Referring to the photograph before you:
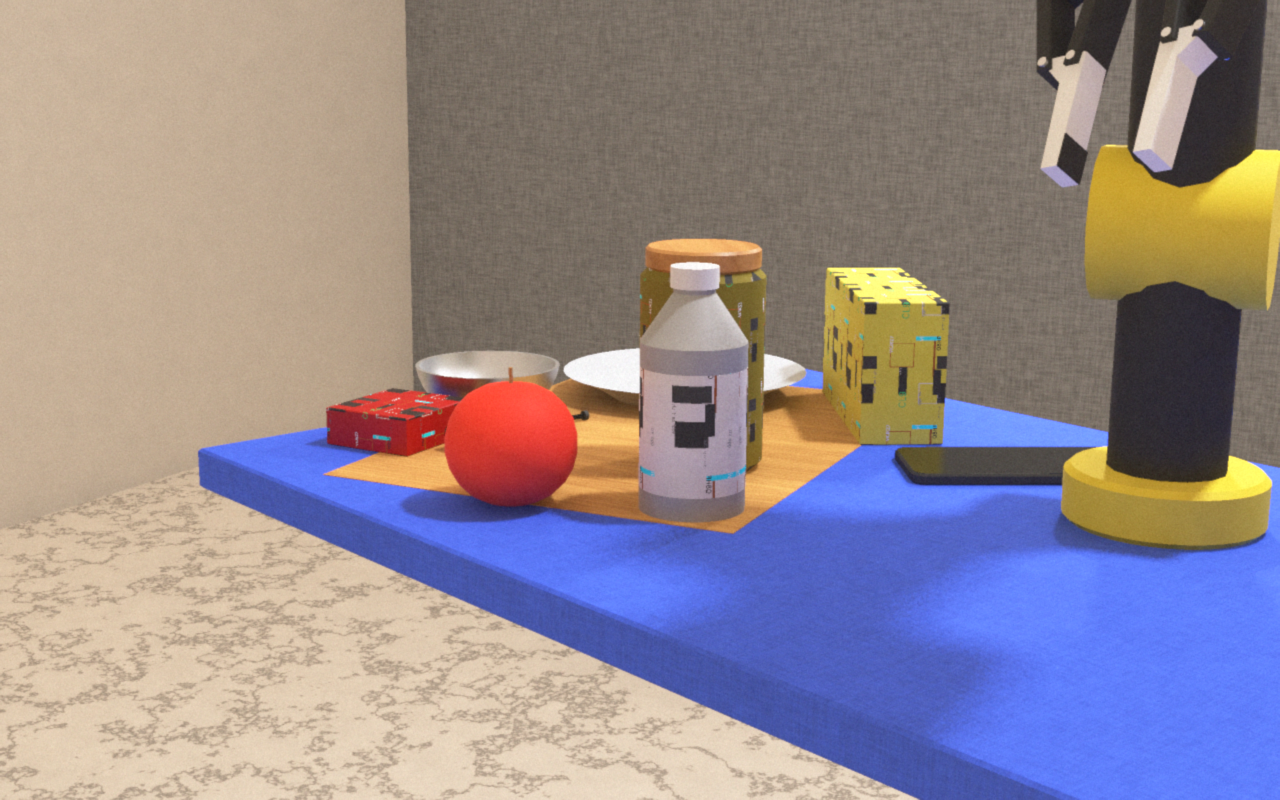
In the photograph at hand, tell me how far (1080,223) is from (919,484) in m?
3.58

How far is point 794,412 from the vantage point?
4.350 ft

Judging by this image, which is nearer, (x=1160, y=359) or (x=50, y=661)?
(x=1160, y=359)

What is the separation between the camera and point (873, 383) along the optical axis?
47.75 inches

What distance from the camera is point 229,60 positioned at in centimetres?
470.9

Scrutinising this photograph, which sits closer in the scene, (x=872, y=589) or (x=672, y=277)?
(x=872, y=589)

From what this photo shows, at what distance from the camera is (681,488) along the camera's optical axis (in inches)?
40.26

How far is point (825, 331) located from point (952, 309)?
343.5 cm

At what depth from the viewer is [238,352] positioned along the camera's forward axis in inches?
191.92

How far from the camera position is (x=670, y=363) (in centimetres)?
100.9

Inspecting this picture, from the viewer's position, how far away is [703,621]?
85.6 cm

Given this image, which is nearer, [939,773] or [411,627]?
[939,773]

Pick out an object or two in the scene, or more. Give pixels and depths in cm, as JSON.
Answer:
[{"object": "phone", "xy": [985, 465], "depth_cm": 113.7}, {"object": "box", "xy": [885, 355], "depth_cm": 120.9}]

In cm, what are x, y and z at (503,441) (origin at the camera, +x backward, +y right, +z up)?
(-101.7, -8.3, -2.5)

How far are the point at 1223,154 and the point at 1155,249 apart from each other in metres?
0.07

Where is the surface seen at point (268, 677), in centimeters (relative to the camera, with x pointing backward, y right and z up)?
(-323.0, -71.8, -53.6)

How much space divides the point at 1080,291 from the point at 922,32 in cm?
83.6

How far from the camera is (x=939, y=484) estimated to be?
1.12 metres
